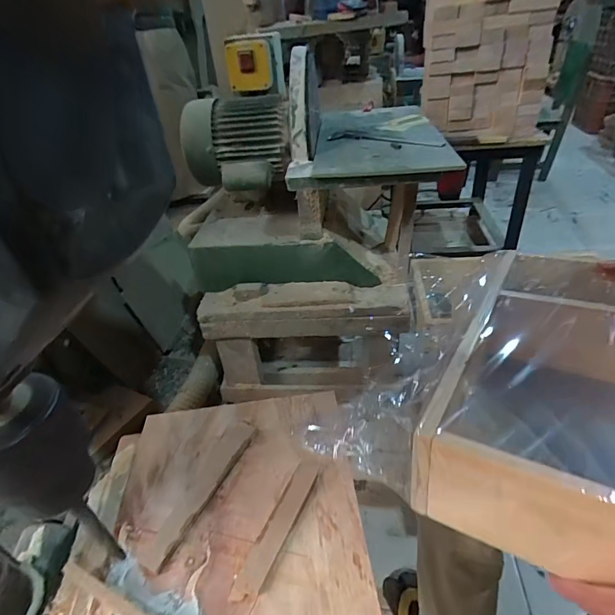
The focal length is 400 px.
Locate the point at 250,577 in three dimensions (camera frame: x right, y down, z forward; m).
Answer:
(-0.050, 0.235, 0.345)

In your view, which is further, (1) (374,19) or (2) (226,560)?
(1) (374,19)

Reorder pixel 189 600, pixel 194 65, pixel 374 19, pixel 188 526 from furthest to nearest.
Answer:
1. pixel 194 65
2. pixel 374 19
3. pixel 188 526
4. pixel 189 600

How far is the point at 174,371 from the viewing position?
112.2 cm

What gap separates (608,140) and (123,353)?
2.649 metres

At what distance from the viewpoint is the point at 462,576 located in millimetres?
494

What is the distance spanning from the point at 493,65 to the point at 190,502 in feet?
3.849

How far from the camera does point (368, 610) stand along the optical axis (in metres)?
0.324

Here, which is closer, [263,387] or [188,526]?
[188,526]

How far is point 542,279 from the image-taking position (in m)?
0.459

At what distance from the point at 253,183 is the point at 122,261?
53.0cm

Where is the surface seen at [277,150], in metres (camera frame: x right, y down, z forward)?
(-0.060, -0.316, 0.796)

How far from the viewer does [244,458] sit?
1.480 ft

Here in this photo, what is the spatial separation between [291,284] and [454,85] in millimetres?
729

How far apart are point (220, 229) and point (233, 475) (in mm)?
617

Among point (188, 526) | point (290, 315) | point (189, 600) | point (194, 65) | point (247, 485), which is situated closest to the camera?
point (189, 600)

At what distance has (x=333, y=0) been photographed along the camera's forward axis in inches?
54.00

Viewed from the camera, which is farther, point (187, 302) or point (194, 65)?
point (194, 65)

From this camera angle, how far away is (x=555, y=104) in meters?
1.835

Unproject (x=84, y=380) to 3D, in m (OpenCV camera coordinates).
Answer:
(-0.578, 0.189, 1.023)

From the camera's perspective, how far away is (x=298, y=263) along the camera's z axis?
84.2 cm

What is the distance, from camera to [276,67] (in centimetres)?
88.7

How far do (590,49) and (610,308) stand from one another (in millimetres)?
2353
